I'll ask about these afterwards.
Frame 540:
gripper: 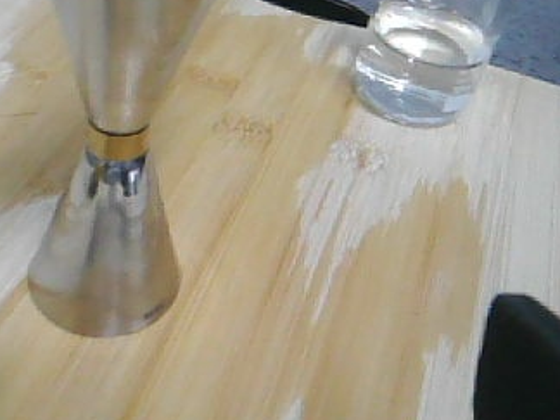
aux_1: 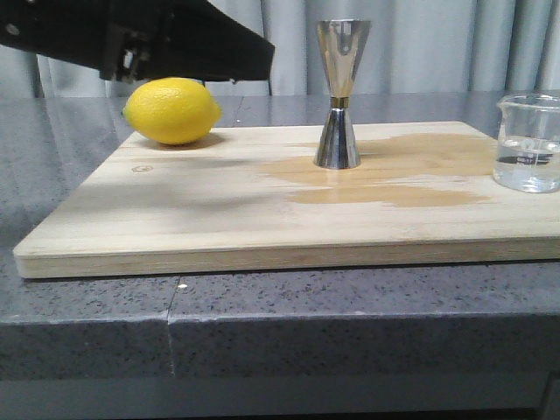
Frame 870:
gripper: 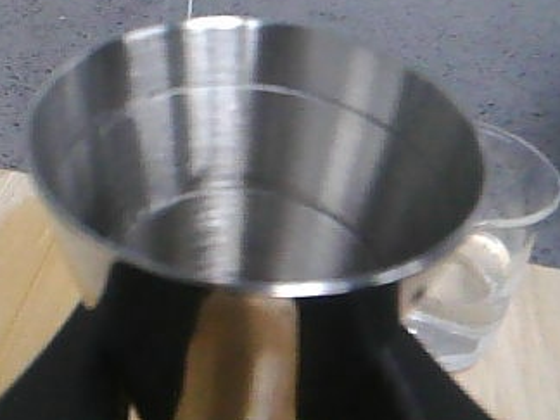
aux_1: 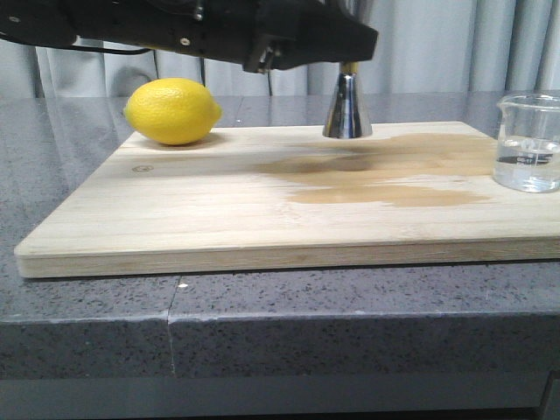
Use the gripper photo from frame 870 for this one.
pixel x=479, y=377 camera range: 10.3 inches
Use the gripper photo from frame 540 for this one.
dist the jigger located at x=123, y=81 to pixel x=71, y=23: 0.7 inches
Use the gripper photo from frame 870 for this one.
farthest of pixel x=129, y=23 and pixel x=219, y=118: pixel x=129, y=23
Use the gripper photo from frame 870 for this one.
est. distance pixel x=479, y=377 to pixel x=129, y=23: 10.8 inches
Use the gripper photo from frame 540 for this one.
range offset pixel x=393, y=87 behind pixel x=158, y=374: 3.6 inches
